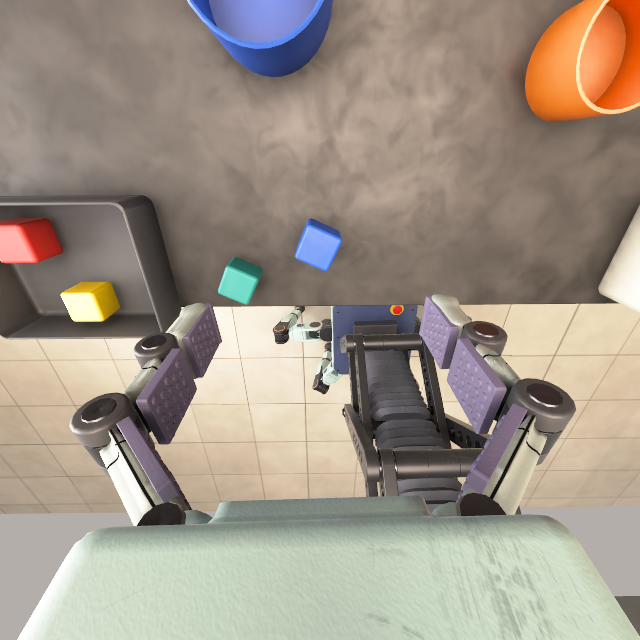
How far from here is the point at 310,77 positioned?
252mm

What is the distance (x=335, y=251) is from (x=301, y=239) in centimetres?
3.6

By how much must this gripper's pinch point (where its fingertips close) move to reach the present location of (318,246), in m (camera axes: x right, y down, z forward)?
(-0.001, -0.073, 0.147)

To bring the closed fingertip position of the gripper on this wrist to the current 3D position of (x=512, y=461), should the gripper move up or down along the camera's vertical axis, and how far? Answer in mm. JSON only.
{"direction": "down", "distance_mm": 32}

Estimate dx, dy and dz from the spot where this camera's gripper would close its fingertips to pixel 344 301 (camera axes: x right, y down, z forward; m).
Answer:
(0.031, -0.024, 0.219)

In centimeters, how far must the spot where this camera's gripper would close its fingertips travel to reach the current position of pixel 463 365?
6.5

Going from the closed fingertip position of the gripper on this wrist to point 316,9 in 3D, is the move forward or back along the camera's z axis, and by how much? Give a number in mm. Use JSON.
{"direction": "forward", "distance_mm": 37}

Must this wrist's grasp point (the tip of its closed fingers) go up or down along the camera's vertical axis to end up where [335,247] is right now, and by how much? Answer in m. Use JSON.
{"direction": "up", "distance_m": 0.073}

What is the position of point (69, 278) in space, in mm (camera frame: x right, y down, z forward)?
(-291, -48, 338)

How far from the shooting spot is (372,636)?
0.113 feet

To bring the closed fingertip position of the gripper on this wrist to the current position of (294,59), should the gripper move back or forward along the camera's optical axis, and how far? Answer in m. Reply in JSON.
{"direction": "forward", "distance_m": 0.081}

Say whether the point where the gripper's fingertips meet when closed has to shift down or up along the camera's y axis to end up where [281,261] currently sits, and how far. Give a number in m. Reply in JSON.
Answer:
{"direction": "up", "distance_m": 0.068}

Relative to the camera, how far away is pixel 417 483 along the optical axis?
557 mm

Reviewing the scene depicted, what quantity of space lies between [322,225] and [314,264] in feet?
0.135

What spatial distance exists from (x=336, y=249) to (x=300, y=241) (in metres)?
0.037

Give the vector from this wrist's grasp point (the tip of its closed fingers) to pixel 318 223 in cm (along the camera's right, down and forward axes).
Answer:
(-0.1, -10.0, 15.8)

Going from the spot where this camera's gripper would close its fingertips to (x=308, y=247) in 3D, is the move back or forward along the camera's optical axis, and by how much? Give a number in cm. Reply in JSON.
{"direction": "forward", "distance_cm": 14.7}

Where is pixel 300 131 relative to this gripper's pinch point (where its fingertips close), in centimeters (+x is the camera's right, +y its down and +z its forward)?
(-1.8, -17.7, 13.2)

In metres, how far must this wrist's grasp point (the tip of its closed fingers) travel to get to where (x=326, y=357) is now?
1.259

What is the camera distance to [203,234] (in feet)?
1.041
